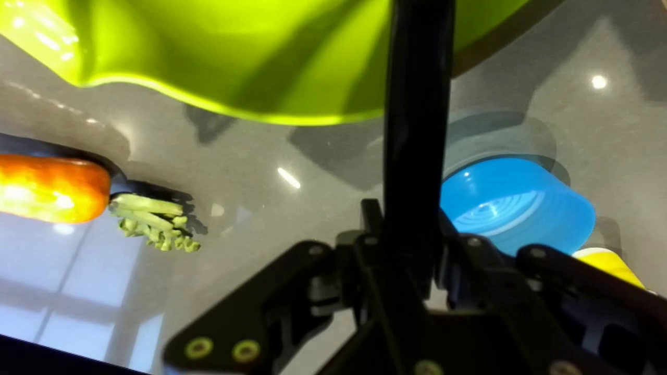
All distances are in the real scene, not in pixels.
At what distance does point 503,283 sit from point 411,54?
0.073 metres

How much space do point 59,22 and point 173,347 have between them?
100 millimetres

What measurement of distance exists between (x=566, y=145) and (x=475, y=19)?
190 mm

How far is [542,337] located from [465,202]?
0.193 meters

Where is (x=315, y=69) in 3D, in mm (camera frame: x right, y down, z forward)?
(-7, -46, 148)

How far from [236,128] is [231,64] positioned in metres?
0.105

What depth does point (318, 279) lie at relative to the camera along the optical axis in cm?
11.3

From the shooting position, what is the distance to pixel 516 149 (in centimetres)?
27.9

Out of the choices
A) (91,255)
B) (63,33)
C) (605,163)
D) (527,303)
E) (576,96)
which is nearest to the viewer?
(527,303)

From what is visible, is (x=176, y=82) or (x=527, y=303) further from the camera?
(x=176, y=82)

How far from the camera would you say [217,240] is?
326 mm

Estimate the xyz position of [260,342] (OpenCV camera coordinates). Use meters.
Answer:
(-0.016, 0.034, 0.084)

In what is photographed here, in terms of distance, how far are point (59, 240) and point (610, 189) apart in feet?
1.495

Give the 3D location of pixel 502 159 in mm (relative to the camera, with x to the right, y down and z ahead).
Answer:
(123, -20, 279)

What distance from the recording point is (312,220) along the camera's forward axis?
0.317m

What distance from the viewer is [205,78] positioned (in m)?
0.132

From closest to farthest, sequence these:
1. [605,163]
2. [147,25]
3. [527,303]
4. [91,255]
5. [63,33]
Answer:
[527,303], [63,33], [147,25], [605,163], [91,255]

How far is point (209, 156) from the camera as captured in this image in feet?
0.854

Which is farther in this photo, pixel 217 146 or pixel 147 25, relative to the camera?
pixel 217 146

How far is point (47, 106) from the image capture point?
22.3 centimetres

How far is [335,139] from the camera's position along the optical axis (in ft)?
0.848

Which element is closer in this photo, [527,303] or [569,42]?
[527,303]

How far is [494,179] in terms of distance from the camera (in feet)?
0.859
